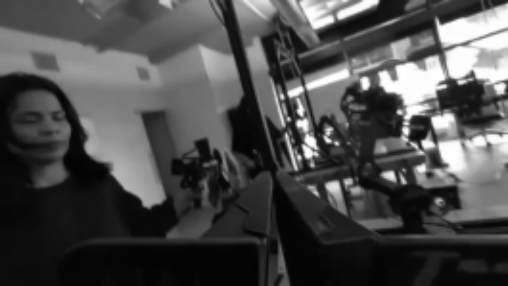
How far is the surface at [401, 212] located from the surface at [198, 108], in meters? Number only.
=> 3.95
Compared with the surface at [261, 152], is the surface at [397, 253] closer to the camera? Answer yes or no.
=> yes
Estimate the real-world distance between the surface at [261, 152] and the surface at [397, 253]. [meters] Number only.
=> 0.83
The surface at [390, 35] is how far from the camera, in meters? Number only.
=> 4.33
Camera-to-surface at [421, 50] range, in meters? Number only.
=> 4.16
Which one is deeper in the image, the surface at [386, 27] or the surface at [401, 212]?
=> surface at [386, 27]
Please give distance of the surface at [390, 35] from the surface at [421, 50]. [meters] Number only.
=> 0.56
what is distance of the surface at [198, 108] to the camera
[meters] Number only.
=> 4.38
